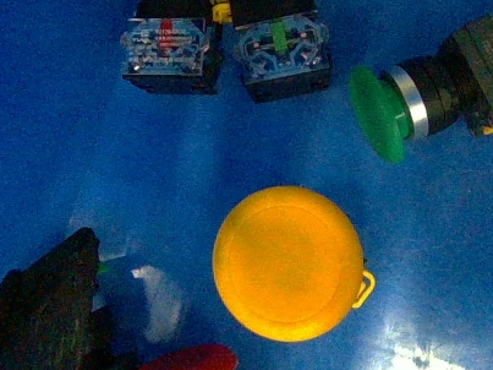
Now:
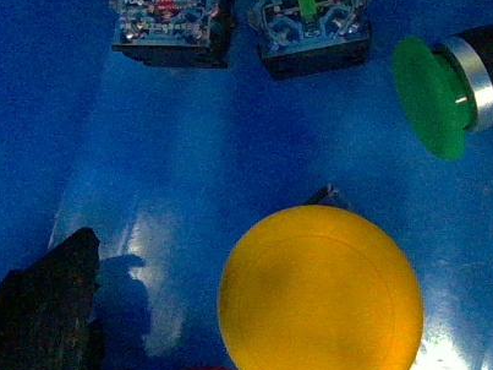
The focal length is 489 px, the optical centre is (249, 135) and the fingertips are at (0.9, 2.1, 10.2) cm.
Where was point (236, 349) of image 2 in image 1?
[226, 292]
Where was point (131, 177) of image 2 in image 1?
[134, 187]
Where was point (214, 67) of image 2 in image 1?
[206, 94]
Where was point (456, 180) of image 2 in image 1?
[403, 182]
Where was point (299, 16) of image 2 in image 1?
[273, 51]
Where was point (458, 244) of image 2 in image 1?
[407, 234]
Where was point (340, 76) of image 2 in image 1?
[308, 99]
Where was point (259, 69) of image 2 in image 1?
[243, 94]
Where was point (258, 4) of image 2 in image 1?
[241, 41]
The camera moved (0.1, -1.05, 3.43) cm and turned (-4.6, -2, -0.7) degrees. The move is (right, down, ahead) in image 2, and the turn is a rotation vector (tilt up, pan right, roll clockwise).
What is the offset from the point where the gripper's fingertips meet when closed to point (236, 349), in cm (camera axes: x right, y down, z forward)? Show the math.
In image 1: (226, 292)
Lens distortion: small
Without the rotation = (226, 292) rotated by (4.6, 2, 0.7) degrees = (242, 249)
Disparity in y = 249 - 349 = -100 px
Pixels from centre = 249 - 135 = 114 px
Depth = (focal length * move down - pixels from centre * move ahead) / disparity = (489 * (-1.05) - 114 * 3.43) / (-100) = (-513.45 - 391.02) / (-100) = -904.47 / (-100) = 9.0 cm
Right of the camera = (x - centre x) * depth / focal length = (236 - 249) * 9.0 / 489 = -0.2 cm
Down from the camera = (y - centre y) * depth / focal length = (349 - 135) * 9.0 / 489 = 3.9 cm
Offset = (right, down, depth) - fingertips = (-0.2, 3.9, 9.0) - (0.9, 2.1, 10.2) = (-1.1, 1.8, -1.2) cm
Between the fingers? maybe
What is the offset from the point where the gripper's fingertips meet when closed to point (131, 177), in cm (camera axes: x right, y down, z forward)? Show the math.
In image 1: (134, 187)
Lens distortion: small
Without the rotation = (134, 187) rotated by (4.6, 2, 0.7) degrees = (152, 146)
Disparity in y = 146 - 177 = -31 px
Pixels from centre = 146 - 135 = 11 px
Depth = (focal length * move down - pixels from centre * move ahead) / disparity = (489 * (-1.05) - 11 * 3.43) / (-31) = (-513.45 - 37.73) / (-31) = -551.18 / (-31) = 17.8 cm
Right of the camera = (x - centre x) * depth / focal length = (131 - 249) * 17.8 / 489 = -4.3 cm
Down from the camera = (y - centre y) * depth / focal length = (177 - 135) * 17.8 / 489 = 1.5 cm
Offset = (right, down, depth) - fingertips = (-4.3, 1.5, 17.8) - (0.9, 2.1, 10.2) = (-5.2, -0.6, 7.6) cm
Between the fingers? no
